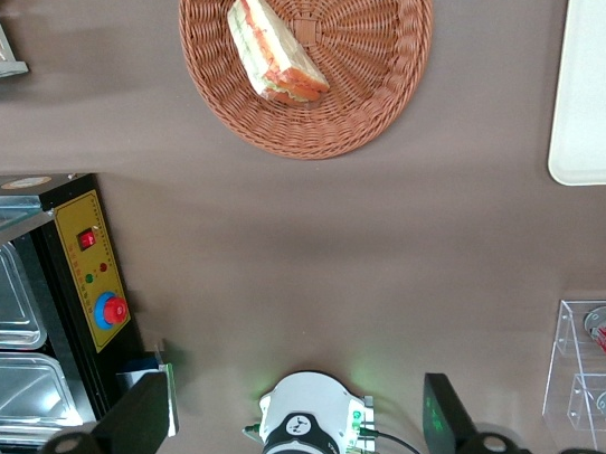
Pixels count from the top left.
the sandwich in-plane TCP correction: left 38 millimetres, then up 175 millimetres
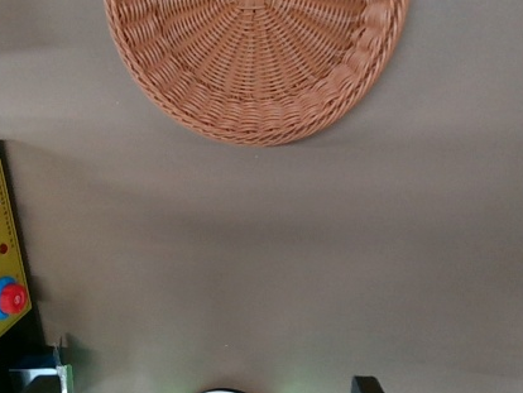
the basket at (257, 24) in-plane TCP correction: right 24 millimetres, then up 201 millimetres
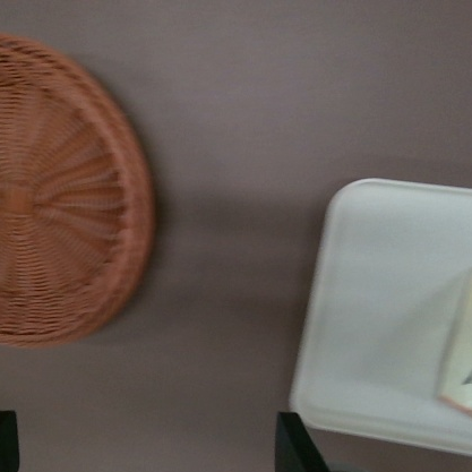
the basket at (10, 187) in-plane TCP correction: left 163 millimetres, then up 96 millimetres
